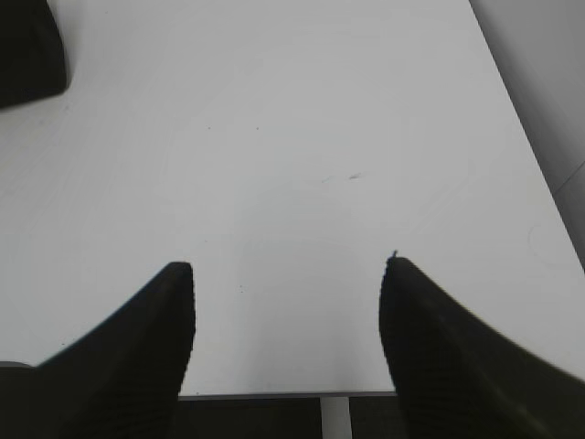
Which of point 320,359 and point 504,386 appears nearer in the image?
point 504,386

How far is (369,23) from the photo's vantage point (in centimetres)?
50.4

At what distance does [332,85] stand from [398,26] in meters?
0.12

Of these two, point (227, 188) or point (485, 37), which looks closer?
point (227, 188)

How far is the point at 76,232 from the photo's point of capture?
351 millimetres

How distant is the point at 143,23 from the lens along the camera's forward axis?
0.49 metres

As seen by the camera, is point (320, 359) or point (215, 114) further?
point (215, 114)

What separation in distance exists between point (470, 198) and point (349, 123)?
0.416 feet

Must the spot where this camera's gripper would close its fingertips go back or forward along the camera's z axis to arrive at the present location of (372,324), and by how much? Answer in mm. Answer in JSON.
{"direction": "forward", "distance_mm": 200}

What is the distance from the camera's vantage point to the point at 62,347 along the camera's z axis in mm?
304

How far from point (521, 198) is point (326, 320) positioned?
20.2cm

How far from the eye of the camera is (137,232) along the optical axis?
35.3cm

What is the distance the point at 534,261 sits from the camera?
355 millimetres

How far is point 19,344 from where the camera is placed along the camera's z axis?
0.996 ft

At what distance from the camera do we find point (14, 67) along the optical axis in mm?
402

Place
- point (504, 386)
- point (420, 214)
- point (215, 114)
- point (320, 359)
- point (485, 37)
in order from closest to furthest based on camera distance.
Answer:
point (504, 386) < point (320, 359) < point (420, 214) < point (215, 114) < point (485, 37)

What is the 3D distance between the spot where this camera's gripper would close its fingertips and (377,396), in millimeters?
224

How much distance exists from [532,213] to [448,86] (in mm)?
155

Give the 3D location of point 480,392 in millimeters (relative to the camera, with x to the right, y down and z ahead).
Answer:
(28, 28, 67)

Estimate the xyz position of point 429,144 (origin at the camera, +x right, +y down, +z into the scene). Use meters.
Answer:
(0.124, -0.053, 0.414)

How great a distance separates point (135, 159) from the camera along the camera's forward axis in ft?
1.28

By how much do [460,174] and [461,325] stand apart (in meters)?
0.34

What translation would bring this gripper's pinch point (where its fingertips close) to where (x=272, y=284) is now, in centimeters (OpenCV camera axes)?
(-1.5, 3.6, 21.3)

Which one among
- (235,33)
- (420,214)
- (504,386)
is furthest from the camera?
(235,33)

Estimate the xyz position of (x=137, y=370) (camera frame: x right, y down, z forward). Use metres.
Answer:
(-0.027, 0.029, 0.078)

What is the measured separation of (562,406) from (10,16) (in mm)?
462

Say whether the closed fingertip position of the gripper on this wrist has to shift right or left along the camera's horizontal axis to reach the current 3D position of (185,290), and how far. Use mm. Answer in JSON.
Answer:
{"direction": "left", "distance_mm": 25}
